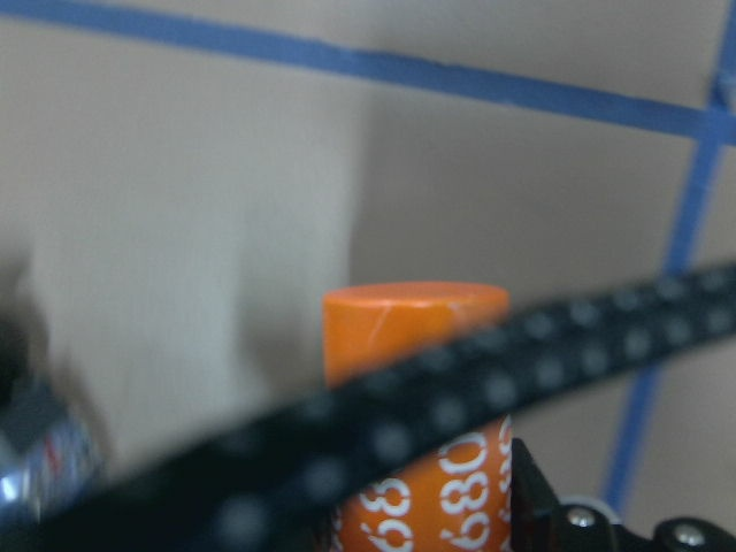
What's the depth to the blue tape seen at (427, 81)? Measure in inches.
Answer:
6.8 inches.
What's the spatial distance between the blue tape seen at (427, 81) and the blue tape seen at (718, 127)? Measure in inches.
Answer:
3.9 inches.
